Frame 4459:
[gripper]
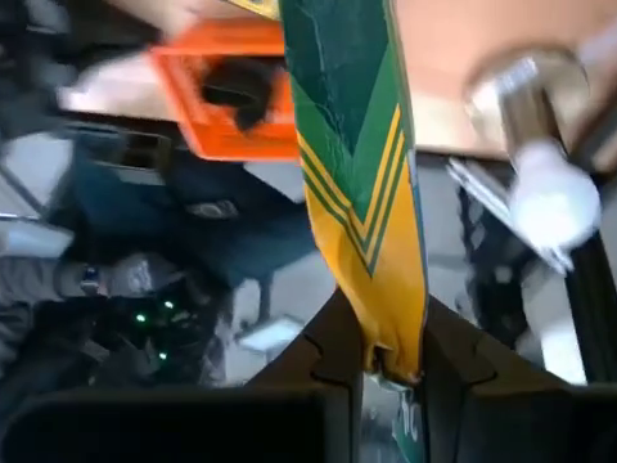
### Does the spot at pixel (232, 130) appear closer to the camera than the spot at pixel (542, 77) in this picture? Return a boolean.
False

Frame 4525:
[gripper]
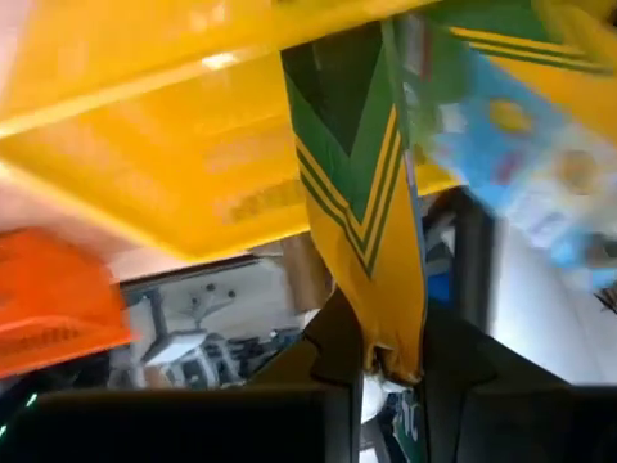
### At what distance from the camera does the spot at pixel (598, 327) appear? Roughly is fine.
286 centimeters.

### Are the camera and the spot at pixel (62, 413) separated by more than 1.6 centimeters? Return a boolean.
True

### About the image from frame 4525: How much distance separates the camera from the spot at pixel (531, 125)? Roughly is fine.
11 centimeters.

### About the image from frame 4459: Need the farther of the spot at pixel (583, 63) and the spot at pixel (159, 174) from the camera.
The spot at pixel (159, 174).

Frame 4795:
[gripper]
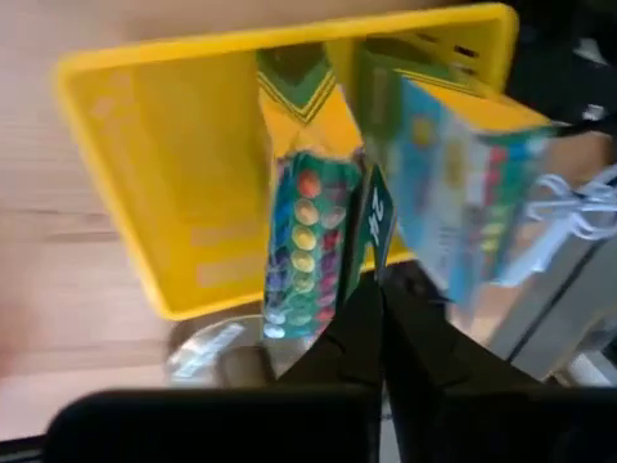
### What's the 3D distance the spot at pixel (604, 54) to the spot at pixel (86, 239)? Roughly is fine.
25 centimeters.

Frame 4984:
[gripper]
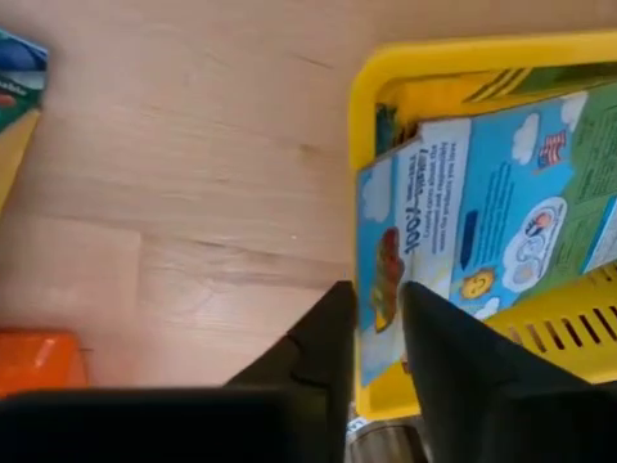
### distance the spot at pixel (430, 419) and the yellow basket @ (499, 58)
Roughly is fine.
7 centimeters.

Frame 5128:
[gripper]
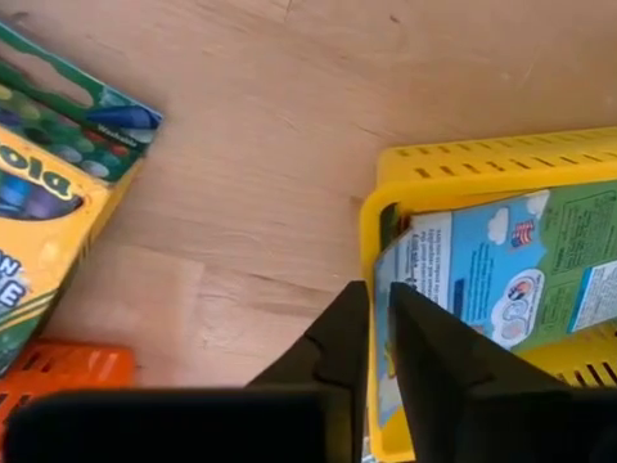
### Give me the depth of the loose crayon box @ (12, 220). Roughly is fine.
13 centimeters.

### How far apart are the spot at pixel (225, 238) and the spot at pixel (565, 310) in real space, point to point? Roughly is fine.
14 centimeters.

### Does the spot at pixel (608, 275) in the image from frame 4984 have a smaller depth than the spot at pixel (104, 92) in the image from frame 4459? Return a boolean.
True

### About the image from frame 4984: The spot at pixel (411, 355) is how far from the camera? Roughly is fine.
9 centimeters.

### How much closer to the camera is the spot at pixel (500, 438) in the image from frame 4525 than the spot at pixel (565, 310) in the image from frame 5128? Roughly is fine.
11 centimeters.

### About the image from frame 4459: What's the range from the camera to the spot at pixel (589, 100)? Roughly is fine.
33 centimeters.

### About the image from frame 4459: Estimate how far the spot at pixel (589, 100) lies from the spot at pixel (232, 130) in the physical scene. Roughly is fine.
31 centimeters.

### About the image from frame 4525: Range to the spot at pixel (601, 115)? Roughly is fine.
9 centimeters.

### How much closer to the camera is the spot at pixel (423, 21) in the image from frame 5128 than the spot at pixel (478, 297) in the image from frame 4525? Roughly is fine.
11 centimeters.

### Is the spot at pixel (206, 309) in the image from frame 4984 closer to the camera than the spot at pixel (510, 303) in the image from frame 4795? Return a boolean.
True

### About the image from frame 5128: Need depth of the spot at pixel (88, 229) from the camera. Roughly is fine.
13 centimeters.

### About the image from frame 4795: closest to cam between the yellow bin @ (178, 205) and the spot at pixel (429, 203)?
The spot at pixel (429, 203).

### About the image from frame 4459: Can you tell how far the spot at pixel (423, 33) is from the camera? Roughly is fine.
31 centimeters.

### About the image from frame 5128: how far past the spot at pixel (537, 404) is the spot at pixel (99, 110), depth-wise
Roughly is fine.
10 centimeters.

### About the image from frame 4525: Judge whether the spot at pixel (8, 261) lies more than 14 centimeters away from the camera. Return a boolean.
True

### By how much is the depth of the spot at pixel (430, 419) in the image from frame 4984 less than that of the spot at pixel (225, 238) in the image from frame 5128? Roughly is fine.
9 centimeters.

